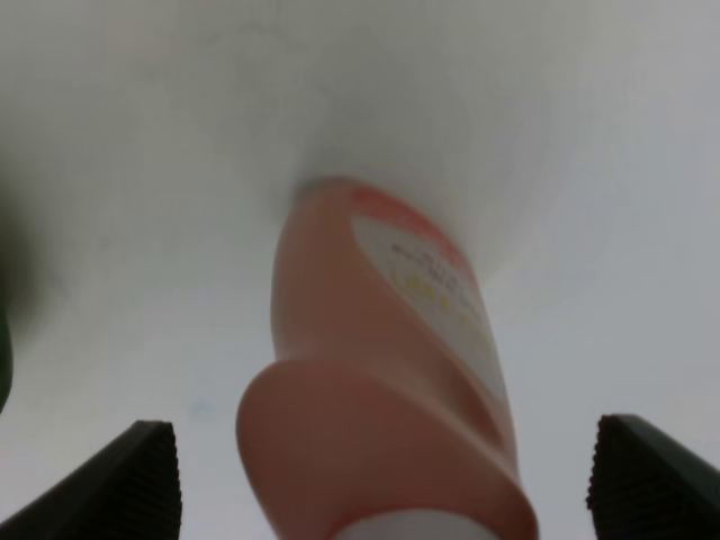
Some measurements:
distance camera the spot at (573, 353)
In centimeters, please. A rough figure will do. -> 18 cm
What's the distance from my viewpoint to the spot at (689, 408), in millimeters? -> 185 mm
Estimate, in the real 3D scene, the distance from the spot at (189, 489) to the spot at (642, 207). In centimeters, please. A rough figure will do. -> 14 cm
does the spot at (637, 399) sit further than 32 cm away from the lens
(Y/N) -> N
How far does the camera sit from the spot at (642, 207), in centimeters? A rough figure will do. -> 16 cm
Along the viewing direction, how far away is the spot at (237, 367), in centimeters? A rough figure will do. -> 18 cm
